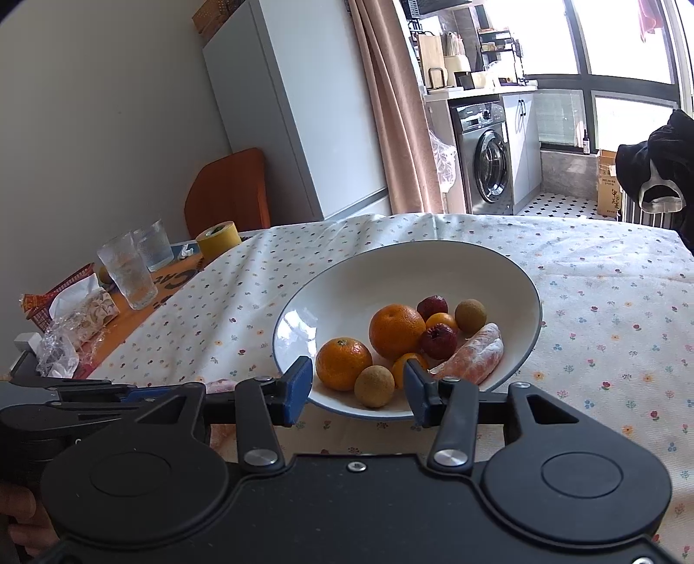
### Give me the range from the camera to the surface at column 439, row 293. Use metres.
approx. 0.290 metres

### depth of the surface at column 482, row 303 relative to the surface at column 422, row 337, how much more
Use metres.
approx. 0.042 metres

### How far away does the surface at column 170, row 144 sit from the point where this was shot? Use metres.
approx. 1.092 metres

### distance from the surface at column 170, row 144 to the surface at column 422, row 337? Use metres.
approx. 1.352 metres

